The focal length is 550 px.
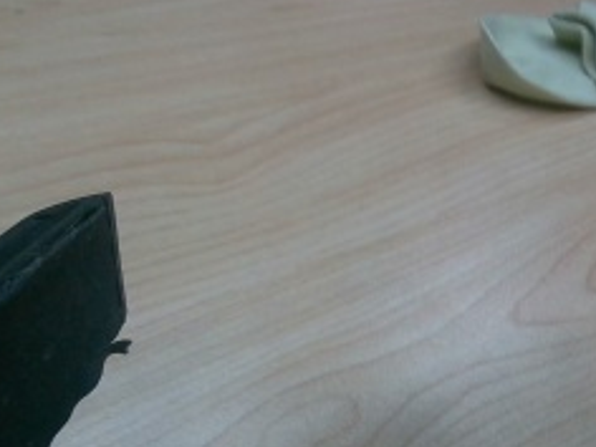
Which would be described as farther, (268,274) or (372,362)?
(268,274)

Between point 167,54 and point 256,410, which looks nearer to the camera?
point 256,410

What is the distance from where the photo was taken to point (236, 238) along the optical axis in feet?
0.59

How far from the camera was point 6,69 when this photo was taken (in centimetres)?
26.1

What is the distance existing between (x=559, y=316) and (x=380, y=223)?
0.06m

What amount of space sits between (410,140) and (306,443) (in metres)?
0.13

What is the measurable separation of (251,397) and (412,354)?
0.143 ft

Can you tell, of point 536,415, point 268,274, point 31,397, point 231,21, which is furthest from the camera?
point 231,21

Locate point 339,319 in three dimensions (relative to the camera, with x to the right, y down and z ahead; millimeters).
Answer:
(12, 27, 156)

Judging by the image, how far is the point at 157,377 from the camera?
0.471ft

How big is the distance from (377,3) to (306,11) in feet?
0.14

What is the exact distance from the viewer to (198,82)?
25.1 centimetres

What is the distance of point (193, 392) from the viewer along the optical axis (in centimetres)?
14.0

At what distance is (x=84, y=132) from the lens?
22.3 centimetres

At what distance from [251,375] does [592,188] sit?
0.464 ft

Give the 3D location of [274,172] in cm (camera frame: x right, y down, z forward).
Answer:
(-0.9, -1.9, 20.3)

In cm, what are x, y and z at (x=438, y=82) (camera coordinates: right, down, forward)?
(6.6, -6.6, 25.1)

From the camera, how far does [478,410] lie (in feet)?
0.44

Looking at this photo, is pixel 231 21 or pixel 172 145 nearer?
pixel 172 145

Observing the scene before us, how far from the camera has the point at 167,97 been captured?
242 millimetres

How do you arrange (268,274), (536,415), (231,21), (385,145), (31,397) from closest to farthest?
1. (31,397)
2. (536,415)
3. (268,274)
4. (385,145)
5. (231,21)

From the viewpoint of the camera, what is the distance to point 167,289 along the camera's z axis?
0.16 meters

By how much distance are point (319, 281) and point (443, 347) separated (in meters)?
0.04
